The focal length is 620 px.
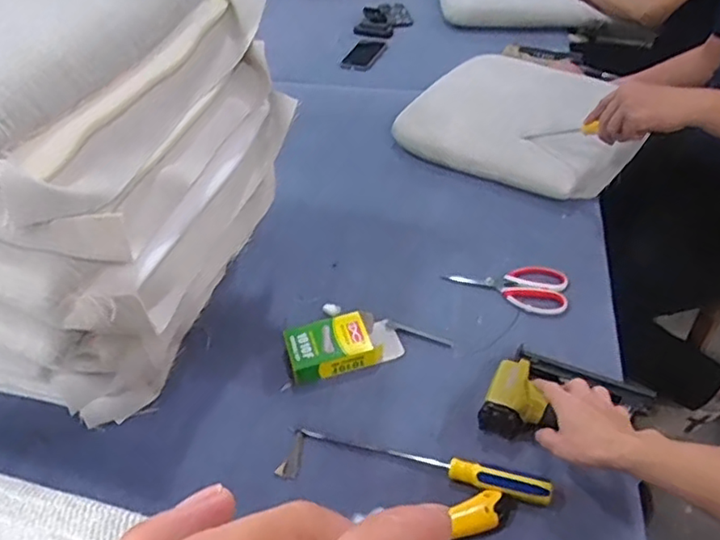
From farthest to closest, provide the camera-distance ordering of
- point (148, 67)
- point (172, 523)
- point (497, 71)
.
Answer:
point (497, 71)
point (148, 67)
point (172, 523)

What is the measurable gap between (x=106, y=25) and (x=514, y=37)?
1388 mm

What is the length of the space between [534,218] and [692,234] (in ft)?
1.102

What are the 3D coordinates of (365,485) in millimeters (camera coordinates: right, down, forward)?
(7, 251, 717)

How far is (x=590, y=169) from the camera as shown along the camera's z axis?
110.0 centimetres

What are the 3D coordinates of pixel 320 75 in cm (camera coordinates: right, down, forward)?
(-10.7, -52.8, 167.6)

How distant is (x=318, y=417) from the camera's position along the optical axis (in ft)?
2.568

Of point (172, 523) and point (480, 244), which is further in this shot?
point (480, 244)

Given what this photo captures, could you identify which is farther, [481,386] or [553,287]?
[553,287]

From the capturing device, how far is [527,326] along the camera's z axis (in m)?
0.870

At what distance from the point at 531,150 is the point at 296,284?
1.738 feet

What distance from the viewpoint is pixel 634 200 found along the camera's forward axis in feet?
3.703

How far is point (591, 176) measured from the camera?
3.652 ft

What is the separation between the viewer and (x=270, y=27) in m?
1.766

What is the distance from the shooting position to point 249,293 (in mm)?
964

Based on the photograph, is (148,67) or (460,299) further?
(460,299)

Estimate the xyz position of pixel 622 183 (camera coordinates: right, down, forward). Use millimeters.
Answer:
(470, -155, 1093)

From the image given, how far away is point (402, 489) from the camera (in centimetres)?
70.5

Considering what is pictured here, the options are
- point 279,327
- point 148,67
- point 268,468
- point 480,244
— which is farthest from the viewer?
point 480,244

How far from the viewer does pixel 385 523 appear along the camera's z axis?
132mm

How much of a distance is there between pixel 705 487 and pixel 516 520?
230 millimetres

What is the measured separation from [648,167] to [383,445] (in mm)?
657

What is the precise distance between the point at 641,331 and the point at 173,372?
0.925 m
